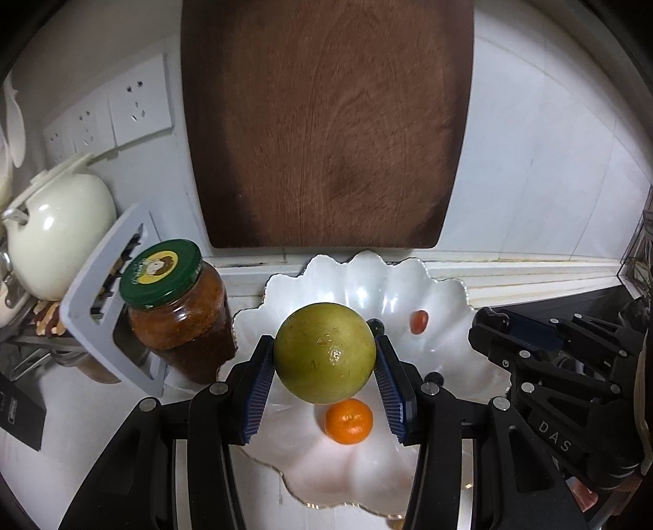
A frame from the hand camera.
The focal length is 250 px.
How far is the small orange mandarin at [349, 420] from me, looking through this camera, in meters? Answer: Its depth is about 0.188 meters.
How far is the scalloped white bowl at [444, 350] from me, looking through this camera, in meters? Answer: Its depth is about 0.266 meters.
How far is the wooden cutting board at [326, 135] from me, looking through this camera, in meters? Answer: Its depth is about 0.197 meters.
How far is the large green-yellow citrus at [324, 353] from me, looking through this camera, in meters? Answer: Its depth is about 0.093 meters.
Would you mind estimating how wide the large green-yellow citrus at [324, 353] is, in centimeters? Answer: Somewhere near 4.4 centimeters.
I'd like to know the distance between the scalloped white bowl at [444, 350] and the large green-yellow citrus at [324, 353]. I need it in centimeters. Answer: I get 23.3 centimeters.
